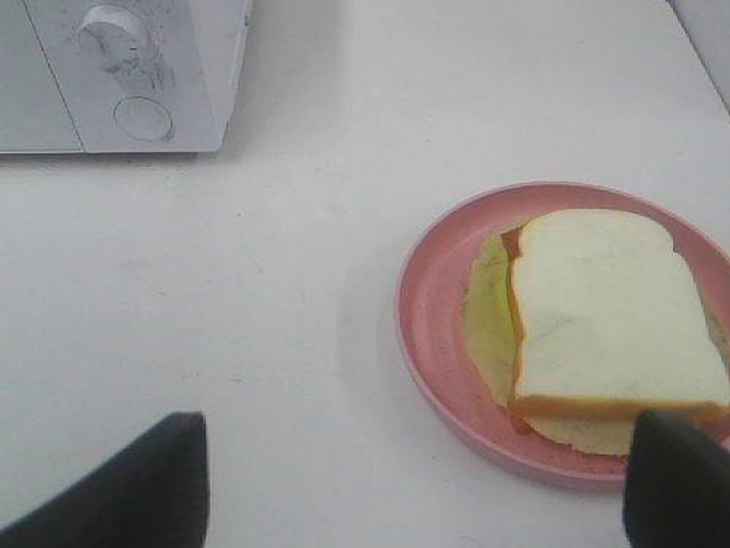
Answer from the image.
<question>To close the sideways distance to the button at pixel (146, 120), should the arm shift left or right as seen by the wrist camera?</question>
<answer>left</answer>
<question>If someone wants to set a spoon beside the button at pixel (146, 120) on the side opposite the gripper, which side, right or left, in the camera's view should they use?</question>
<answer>left</answer>
